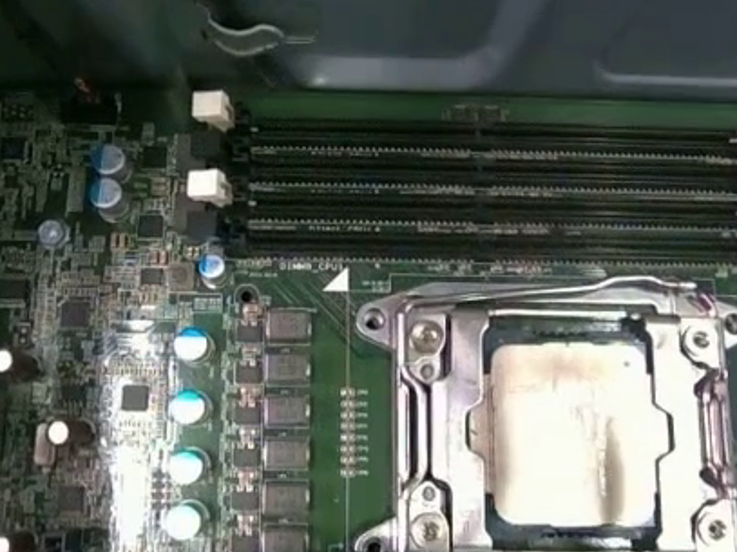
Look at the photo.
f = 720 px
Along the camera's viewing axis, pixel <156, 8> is 6 inches out.
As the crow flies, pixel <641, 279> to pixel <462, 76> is 3 inches.
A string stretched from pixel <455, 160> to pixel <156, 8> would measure 3 inches.
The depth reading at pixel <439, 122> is 8 inches.
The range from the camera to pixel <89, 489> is 7 inches.
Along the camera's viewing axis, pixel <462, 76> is 8 inches out.
